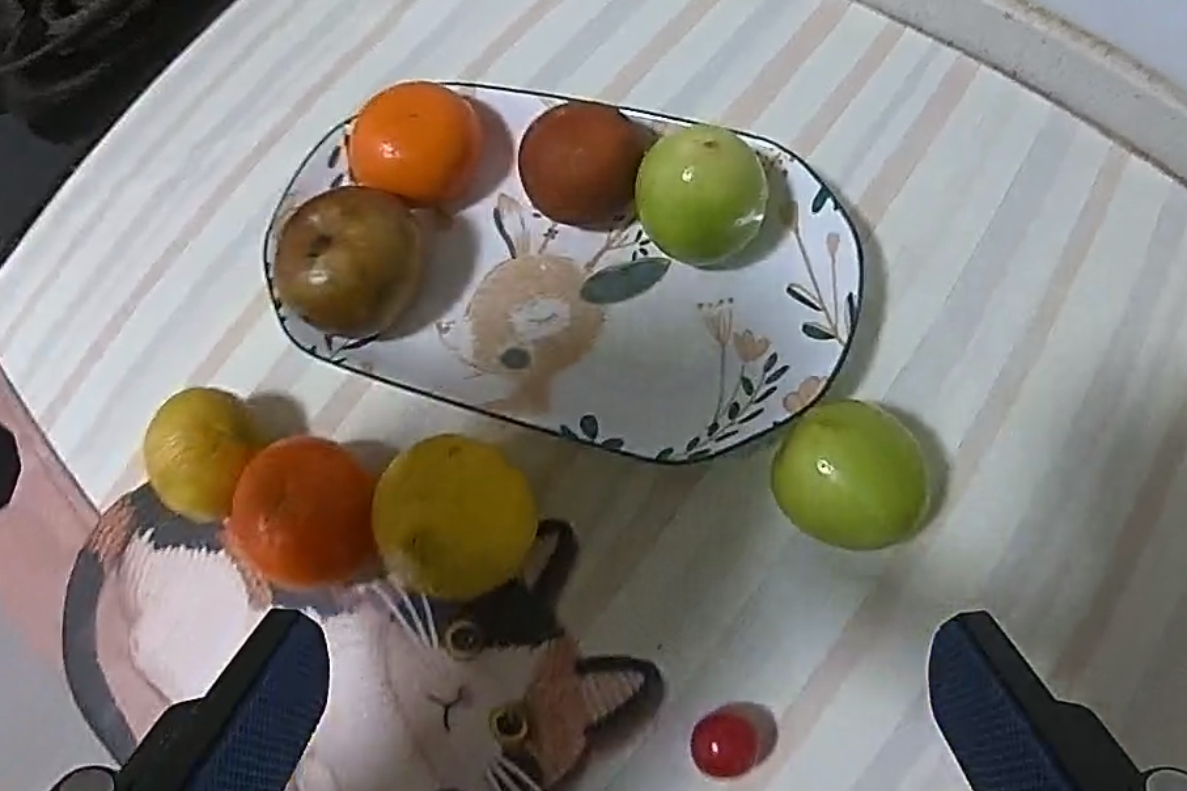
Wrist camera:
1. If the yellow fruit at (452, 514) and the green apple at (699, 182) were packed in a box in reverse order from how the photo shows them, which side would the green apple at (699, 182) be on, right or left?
Left.
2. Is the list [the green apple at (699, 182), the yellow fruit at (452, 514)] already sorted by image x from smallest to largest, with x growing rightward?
No.
